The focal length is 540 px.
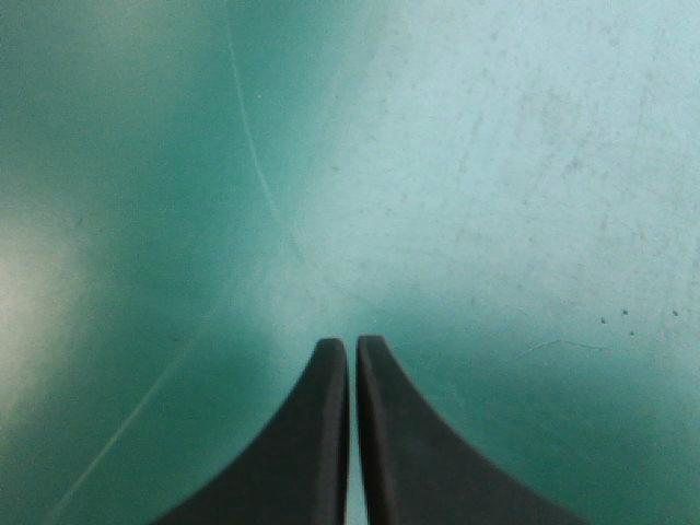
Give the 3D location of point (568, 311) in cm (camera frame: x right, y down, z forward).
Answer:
(10.8, 3.7, 26.4)

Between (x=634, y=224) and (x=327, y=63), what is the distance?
177 mm

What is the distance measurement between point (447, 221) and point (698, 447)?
167 millimetres

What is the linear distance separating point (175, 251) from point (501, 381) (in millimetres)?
157

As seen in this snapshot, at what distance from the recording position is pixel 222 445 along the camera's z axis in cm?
21.8

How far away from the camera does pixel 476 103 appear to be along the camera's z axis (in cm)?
27.4

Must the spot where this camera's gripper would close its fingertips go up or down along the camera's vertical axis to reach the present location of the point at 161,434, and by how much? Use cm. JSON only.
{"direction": "down", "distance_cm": 4.7}

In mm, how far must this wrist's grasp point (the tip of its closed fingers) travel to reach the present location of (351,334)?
119

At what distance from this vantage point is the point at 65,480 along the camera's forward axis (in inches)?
8.01

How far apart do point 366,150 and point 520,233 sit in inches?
3.38

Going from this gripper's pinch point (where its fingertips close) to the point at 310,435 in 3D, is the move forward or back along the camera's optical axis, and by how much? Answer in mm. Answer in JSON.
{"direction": "back", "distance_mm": 41}

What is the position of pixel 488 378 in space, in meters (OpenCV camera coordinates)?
(0.065, 0.066, 0.249)

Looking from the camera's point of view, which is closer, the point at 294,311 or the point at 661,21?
the point at 294,311

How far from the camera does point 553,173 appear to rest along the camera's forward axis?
0.277 meters

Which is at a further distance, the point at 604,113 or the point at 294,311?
the point at 604,113

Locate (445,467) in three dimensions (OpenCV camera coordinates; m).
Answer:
(0.013, 0.030, 0.069)

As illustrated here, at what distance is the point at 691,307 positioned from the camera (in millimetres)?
281

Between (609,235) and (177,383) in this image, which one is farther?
(609,235)

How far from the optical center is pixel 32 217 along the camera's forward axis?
0.218m

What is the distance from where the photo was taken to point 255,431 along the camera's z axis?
22.2cm

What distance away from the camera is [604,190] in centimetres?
28.2

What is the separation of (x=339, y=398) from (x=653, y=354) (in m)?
0.238

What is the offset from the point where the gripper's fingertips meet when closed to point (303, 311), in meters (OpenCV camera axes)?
(-0.020, 0.001, 0.115)

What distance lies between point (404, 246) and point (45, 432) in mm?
162

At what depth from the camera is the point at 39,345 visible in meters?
0.210
